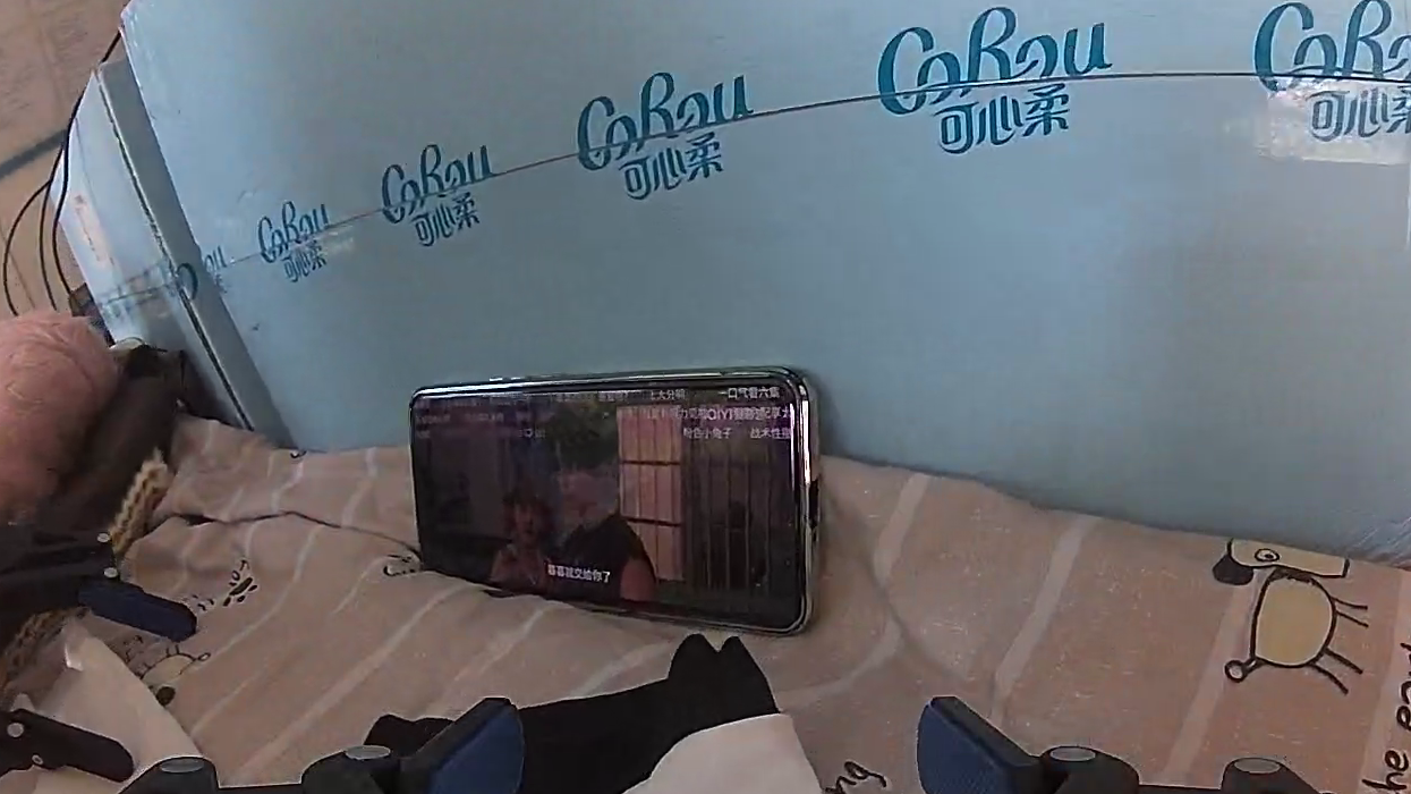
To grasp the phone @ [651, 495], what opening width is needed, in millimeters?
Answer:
71 millimeters
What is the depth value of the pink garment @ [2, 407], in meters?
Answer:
0.351 meters
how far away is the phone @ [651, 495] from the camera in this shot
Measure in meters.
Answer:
0.254 meters
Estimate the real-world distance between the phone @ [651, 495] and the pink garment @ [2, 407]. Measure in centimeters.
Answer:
39.8 centimeters
